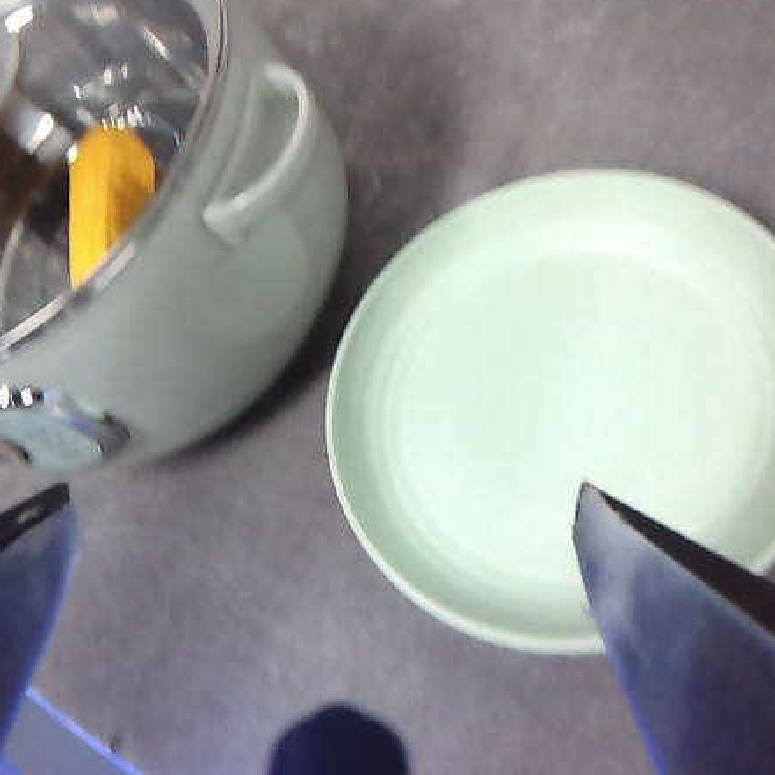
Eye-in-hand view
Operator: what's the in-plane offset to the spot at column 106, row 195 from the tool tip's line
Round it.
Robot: About 11 cm left and 0 cm up.
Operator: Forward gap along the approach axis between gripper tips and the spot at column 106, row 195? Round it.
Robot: Roughly 29 cm ahead of the tips.
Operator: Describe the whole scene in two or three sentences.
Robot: A pale green round dish sits empty on a grey surface, next to a grey-green pot with a looped handle. Inside the pot is a yellow-orange object. Two dark, pointed gripper jaws reach in from the lower left and lower right.
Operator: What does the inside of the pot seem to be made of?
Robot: Shiny metal
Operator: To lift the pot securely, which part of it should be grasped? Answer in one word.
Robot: Handle
